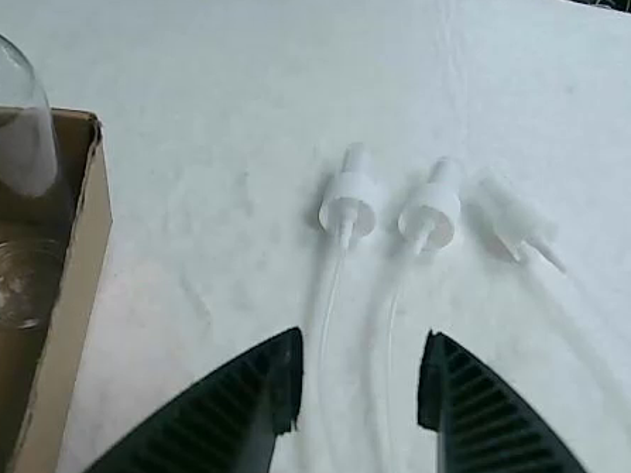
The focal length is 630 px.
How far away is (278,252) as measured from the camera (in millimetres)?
255

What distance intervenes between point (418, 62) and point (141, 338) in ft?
0.712

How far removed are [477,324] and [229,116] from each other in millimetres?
147

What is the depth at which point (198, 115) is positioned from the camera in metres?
0.297

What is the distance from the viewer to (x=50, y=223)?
0.204m

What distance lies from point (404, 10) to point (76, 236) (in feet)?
0.856

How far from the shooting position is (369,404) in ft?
0.721

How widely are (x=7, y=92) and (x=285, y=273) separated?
11.8 cm

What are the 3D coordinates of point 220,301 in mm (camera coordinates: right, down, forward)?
(-35, 24, 236)

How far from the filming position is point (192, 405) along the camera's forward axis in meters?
0.106

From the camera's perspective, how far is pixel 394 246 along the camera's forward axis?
0.872ft

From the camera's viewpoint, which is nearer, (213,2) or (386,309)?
(386,309)

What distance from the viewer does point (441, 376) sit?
121mm

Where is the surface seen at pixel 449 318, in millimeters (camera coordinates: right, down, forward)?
(53, 32, 247)

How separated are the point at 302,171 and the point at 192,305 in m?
0.084

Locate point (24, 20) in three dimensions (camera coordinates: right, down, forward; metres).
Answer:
(-0.140, -0.104, 0.318)

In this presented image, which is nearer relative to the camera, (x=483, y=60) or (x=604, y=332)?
(x=604, y=332)

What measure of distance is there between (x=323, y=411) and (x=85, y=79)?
0.189 m

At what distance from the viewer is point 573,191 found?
30.4 cm

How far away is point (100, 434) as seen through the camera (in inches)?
7.89
